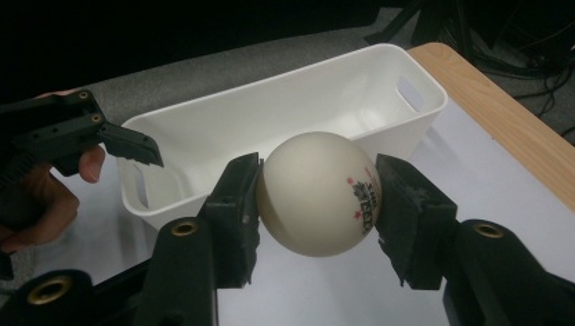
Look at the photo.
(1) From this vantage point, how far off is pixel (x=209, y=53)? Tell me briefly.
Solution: Roughly 48.5 inches from the viewpoint.
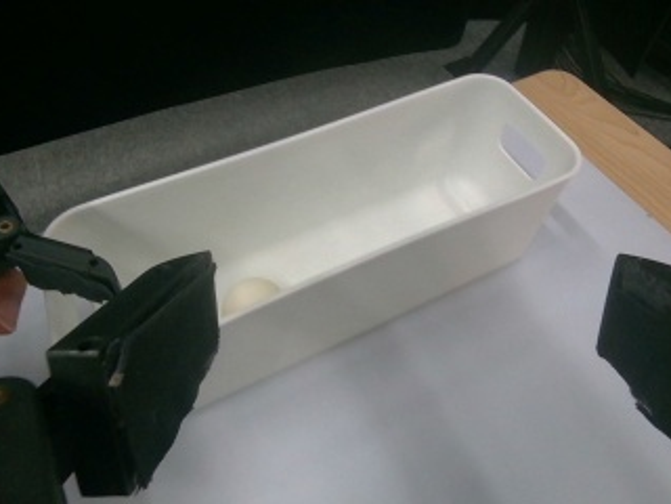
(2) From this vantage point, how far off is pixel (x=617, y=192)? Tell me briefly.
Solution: Roughly 13.8 inches from the viewpoint.
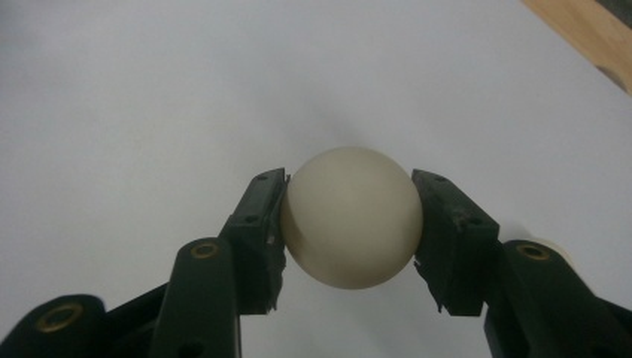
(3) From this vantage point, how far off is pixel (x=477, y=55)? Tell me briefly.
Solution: Roughly 11.0 inches from the viewpoint.
